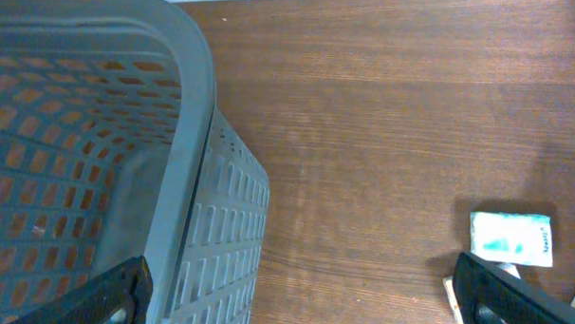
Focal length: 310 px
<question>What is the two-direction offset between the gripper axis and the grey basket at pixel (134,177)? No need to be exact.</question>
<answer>Left 244 millimetres and down 141 millimetres.</answer>
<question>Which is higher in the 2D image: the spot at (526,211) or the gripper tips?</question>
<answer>The spot at (526,211).</answer>
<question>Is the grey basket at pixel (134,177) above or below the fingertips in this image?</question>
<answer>Above.</answer>
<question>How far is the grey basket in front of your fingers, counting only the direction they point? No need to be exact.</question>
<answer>~313 millimetres.</answer>
